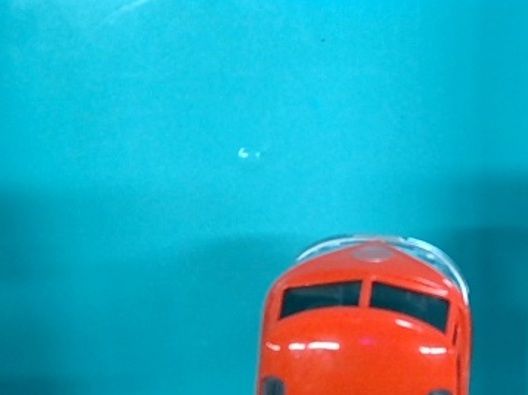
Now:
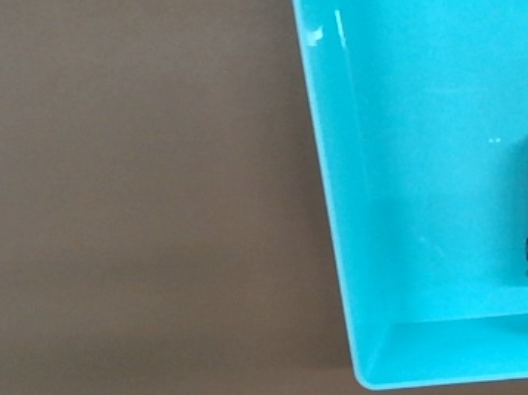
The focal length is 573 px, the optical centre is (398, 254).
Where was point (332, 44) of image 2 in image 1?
out of view
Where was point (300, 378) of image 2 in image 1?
out of view
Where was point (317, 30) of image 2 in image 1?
out of view
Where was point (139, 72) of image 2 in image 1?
out of view
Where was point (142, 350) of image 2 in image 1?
out of view
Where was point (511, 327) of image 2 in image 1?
out of view
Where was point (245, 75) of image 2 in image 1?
out of view
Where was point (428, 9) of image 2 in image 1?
out of view
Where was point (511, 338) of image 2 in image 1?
out of view
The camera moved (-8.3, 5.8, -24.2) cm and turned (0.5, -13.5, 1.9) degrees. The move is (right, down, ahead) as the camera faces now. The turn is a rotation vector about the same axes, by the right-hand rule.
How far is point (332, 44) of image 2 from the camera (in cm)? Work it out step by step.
In image 1: out of view, so can't triangulate
Depth: about 42.3 cm
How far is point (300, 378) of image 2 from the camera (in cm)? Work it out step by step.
In image 1: out of view, so can't triangulate
Depth: about 53.5 cm
